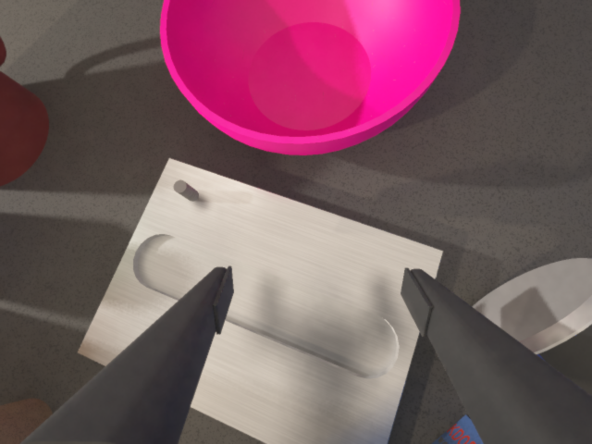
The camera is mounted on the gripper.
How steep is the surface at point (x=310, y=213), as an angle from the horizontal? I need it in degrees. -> 0°.
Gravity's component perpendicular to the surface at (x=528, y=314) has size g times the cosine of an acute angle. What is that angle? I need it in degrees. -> 90°.
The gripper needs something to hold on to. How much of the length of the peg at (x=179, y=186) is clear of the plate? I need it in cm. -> 1.9 cm.
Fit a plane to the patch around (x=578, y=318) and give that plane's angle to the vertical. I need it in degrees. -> 45°.
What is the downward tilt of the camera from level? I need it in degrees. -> 77°.
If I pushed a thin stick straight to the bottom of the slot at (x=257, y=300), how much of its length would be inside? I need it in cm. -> 0.6 cm.
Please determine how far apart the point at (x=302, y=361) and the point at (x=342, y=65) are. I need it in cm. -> 21.2 cm.
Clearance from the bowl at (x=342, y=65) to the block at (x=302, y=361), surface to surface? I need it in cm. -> 2.7 cm.
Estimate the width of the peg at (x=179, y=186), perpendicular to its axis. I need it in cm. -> 0.8 cm.
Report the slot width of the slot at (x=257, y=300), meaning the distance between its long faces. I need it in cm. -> 3.7 cm.
